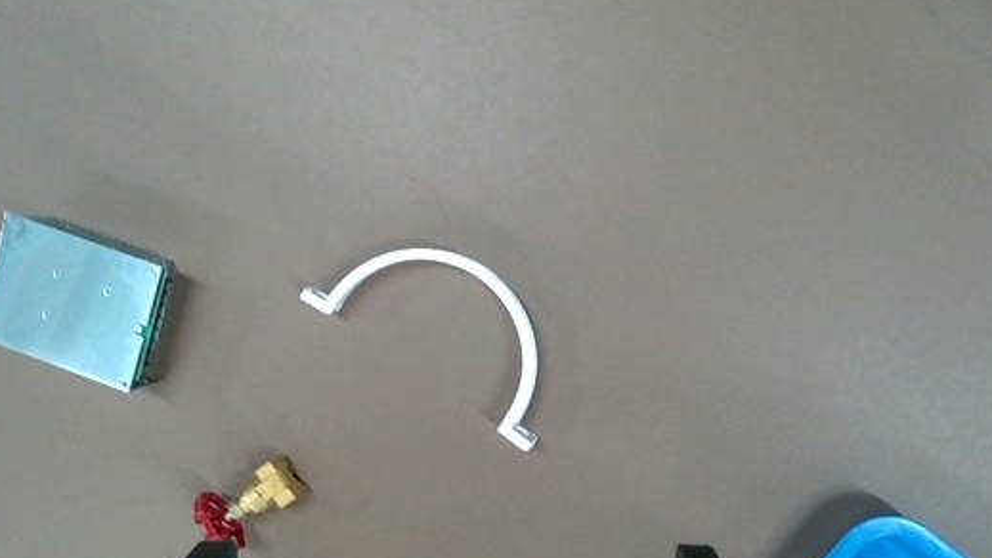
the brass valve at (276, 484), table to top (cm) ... 2.5
